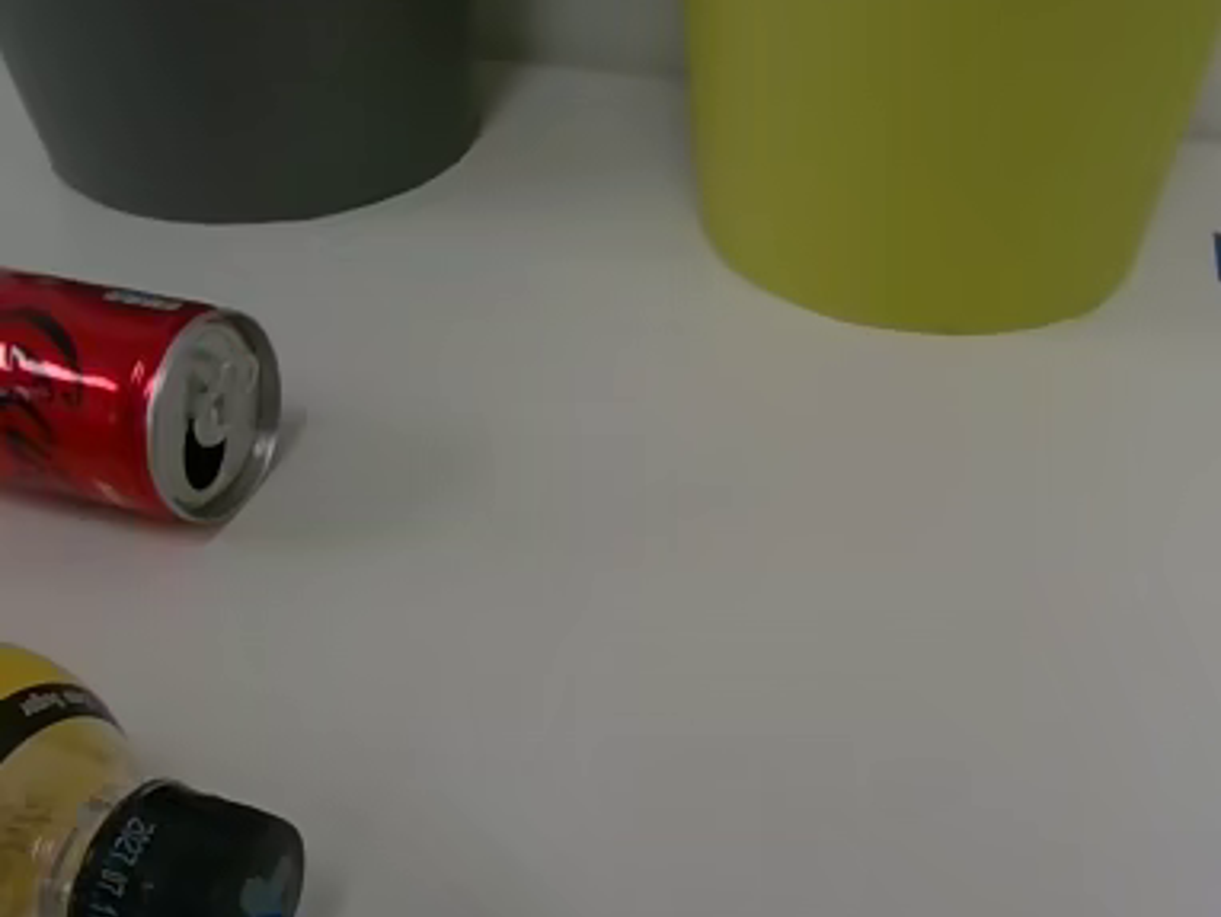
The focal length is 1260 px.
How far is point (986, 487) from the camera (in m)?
0.34
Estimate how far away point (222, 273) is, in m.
0.41
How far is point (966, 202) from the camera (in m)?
0.36
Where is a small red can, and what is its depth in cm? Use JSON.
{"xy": [113, 397], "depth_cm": 27.9}
